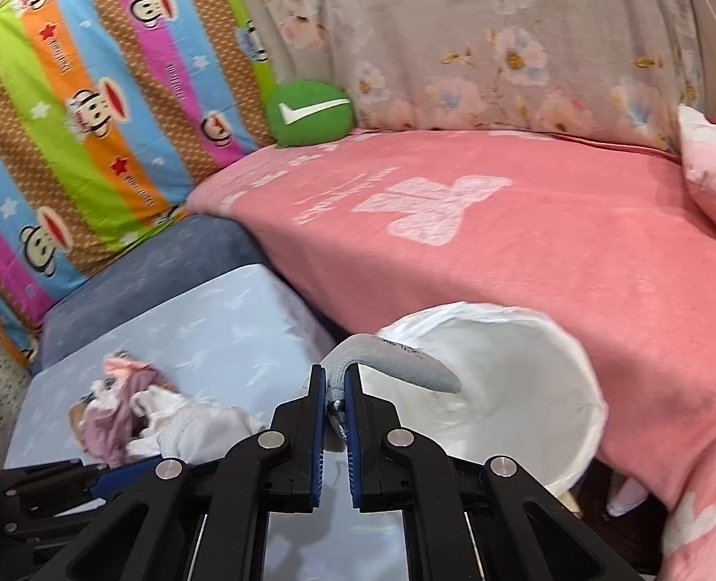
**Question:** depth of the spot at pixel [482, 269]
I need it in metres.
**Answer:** Roughly 0.390 m

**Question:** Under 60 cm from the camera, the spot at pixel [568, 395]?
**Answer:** Yes

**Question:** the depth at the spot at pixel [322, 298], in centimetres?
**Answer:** Roughly 69.4 cm

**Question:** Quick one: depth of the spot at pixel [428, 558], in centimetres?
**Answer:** Roughly 4.2 cm

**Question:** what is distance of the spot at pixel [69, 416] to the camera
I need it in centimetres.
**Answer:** Roughly 32.7 cm

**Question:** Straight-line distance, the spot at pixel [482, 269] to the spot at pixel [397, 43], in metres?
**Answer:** Roughly 0.897 m

